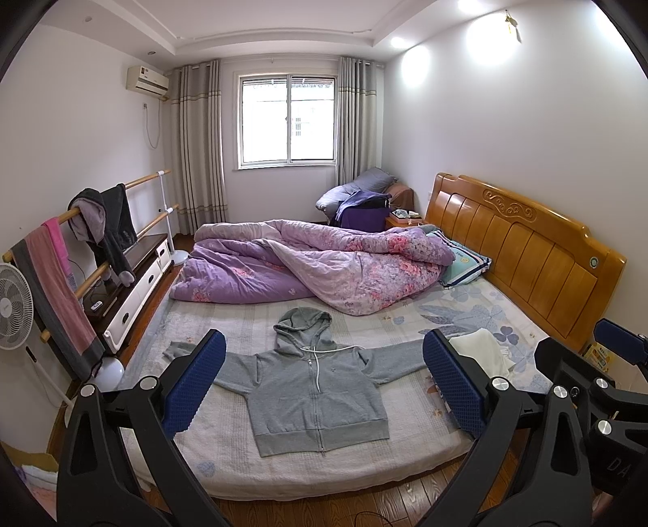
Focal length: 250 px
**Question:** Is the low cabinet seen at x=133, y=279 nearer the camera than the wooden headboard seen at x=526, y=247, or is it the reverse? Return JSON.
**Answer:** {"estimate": "wooden headboard"}

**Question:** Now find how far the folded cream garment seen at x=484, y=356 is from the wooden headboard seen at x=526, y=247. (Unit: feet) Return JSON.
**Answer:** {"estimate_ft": 2.9}

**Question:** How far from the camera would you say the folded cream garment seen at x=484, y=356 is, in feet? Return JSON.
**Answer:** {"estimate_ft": 2.4}

